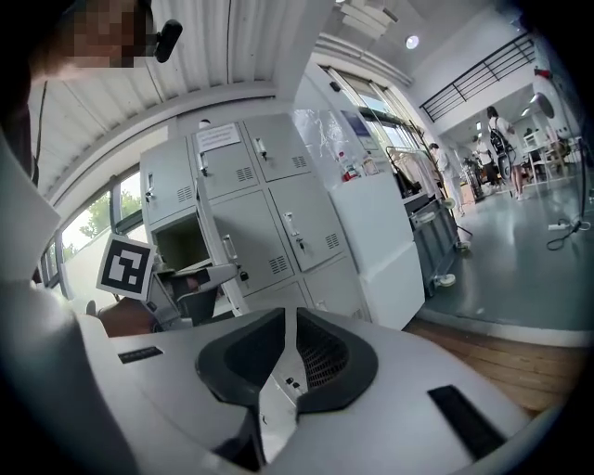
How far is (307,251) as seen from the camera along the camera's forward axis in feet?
2.11

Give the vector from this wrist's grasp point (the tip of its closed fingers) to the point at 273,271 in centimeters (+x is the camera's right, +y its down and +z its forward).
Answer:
(-8.5, 9.1, 49.0)

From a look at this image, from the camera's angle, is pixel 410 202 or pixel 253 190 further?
pixel 410 202

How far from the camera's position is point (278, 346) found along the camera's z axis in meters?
0.09

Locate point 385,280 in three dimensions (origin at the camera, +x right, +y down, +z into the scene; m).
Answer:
(0.502, 0.233, 0.673)

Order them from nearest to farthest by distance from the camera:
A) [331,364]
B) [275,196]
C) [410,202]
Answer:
1. [331,364]
2. [275,196]
3. [410,202]

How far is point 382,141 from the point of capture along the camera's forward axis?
1960 mm

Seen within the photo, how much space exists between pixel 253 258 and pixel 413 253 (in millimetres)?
973

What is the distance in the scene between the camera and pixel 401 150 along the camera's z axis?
162.8cm

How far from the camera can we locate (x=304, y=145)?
0.71m

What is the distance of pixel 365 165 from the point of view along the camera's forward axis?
0.81 meters

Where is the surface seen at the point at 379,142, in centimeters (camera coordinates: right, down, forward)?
(116.0, -131.6, 151.9)

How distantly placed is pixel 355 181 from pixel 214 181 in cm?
71.5

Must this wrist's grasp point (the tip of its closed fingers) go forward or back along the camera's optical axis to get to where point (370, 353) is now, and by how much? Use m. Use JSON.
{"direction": "back", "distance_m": 0.060}

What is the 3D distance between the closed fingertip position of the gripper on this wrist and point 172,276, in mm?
161

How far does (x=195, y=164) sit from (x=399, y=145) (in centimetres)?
344.7

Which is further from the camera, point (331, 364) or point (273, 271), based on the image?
point (273, 271)

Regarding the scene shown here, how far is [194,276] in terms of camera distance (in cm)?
16.6

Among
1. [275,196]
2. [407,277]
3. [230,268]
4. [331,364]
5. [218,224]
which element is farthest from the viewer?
[407,277]

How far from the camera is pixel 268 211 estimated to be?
616 millimetres

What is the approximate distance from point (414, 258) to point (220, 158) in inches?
50.28

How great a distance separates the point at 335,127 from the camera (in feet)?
2.83

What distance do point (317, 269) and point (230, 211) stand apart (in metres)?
0.48

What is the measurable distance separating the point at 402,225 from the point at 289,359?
1010mm

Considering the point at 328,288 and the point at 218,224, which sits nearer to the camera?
the point at 218,224

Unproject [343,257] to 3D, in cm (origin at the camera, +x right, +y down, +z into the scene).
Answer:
(25.5, 9.9, 69.5)

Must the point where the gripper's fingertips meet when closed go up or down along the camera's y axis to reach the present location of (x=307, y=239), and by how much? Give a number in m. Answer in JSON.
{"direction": "up", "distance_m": 0.046}
